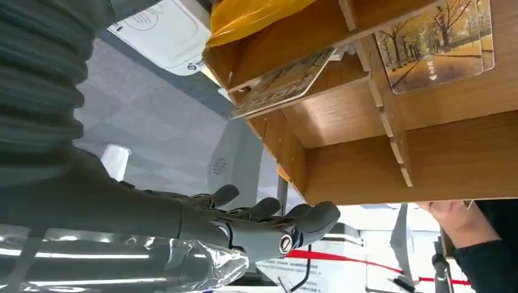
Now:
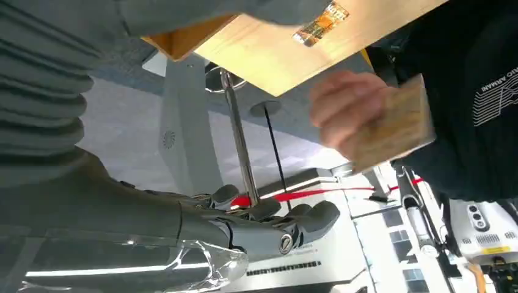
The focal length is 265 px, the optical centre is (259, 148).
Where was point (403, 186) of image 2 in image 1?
[440, 292]
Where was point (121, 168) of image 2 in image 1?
[164, 165]
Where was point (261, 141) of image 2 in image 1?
hidden
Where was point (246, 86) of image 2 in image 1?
[304, 132]
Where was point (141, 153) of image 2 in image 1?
[186, 158]
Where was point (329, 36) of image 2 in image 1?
hidden
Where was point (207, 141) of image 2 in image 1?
[254, 179]
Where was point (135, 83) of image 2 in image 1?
[206, 101]
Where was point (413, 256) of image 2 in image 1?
out of view
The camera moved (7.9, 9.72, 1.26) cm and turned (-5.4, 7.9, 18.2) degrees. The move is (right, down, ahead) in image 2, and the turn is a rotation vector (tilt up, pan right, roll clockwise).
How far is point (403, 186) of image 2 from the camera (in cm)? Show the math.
In image 1: (440, 292)
Lens distortion: small
Without the rotation = (440, 292) rotated by (5.4, -7.9, -18.2) degrees = (413, 201)
Shift in y = 201 - 186 = 15 px
Pixels from centre = 201 - 148 = 53 px
Depth = (focal length * move down - pixels from centre * move ahead) / shift = (265 * 9.72 - 53 * 1.26) / 15 = (2575.8 - 66.78) / 15 = 2509.02 / 15 = 167.3 cm
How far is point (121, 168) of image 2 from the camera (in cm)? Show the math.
In image 1: (164, 165)
Lens distortion: small
Without the rotation = (164, 165) rotated by (5.4, -7.9, -18.2) degrees = (129, 177)
Shift in y = 177 - 168 = 9 px, too small to triangulate
Depth by eye ~ 280.7 cm
